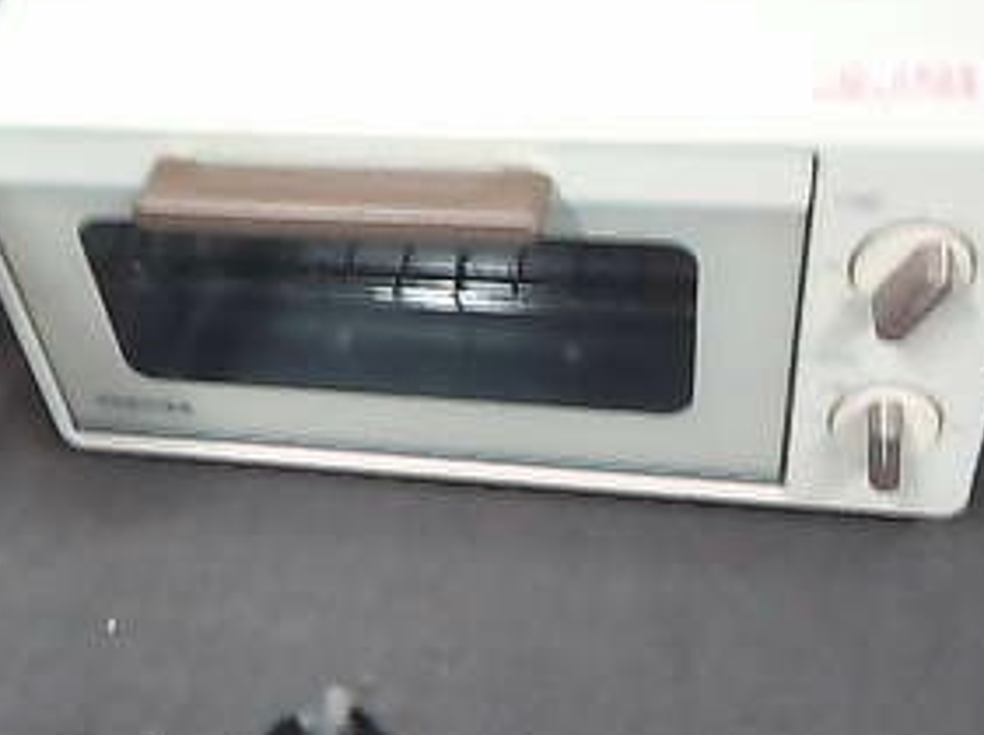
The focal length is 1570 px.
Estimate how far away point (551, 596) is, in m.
0.615
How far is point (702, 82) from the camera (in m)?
0.487
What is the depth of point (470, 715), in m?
0.585
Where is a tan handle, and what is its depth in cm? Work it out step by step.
Position in the image: (327, 204)
Endpoints: (142, 195), (548, 207)
Size in the image = √((548 - 142)² + (207 - 195)²) = 406 px
Real size ≈ 13.1 cm
Depth = focal length × real size / size in the image = 1570 × 13.1 / 406 = 50.7 cm
